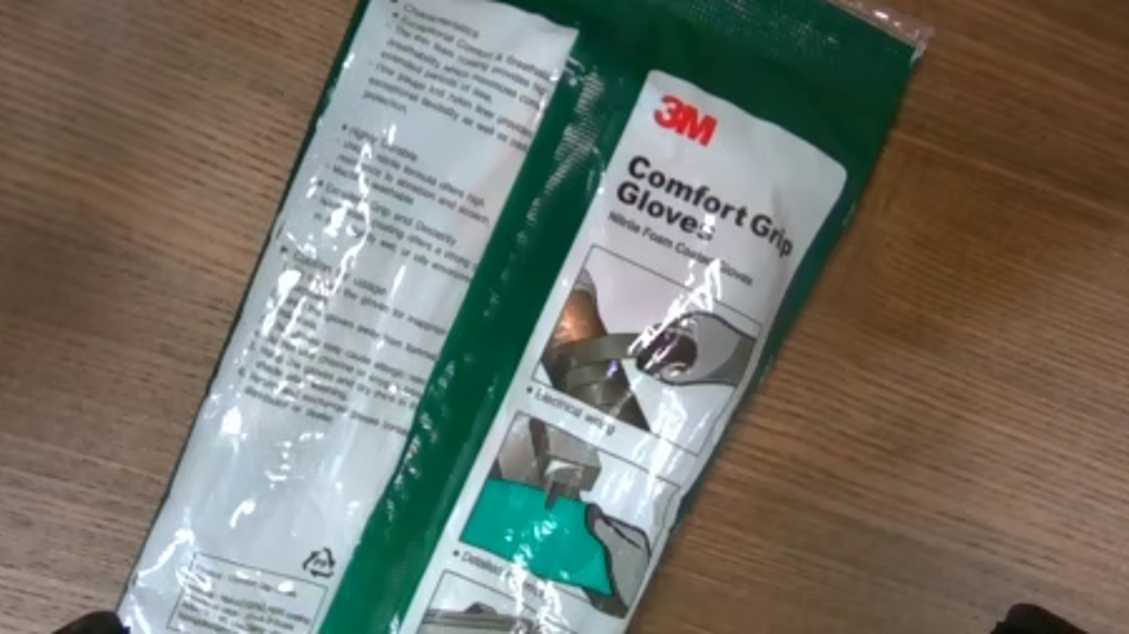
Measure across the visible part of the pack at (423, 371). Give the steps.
Actual size ≈ 12.7 cm
Opposite edges: (245, 301), (700, 480)
Size in pixels = √((700 − 245)² + (480 − 301)²) = 489 px
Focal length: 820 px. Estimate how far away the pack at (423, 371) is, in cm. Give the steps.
Distance = focal length × actual size ÷ size in pixels = 820 × 12.7 ÷ 489 = 21.3 cm
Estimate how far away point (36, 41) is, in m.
0.206
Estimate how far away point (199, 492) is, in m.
0.209
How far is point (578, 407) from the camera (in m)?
0.213
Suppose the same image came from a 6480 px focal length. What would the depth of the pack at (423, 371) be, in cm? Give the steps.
Distance = focal length × actual size ÷ size in pixels = 6480 × 12.7 ÷ 489 = 168.3 cm
